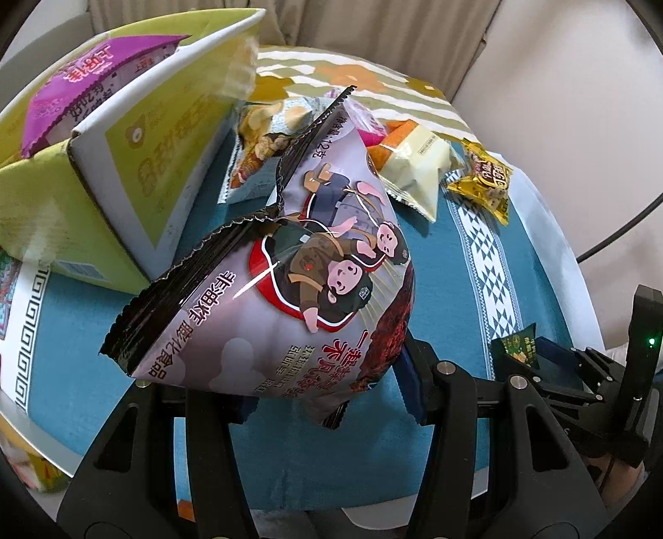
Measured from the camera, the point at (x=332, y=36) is 0.839 m away.
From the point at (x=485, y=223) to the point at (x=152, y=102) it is 0.304 m.
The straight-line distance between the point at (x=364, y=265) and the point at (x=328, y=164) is 0.038 m.
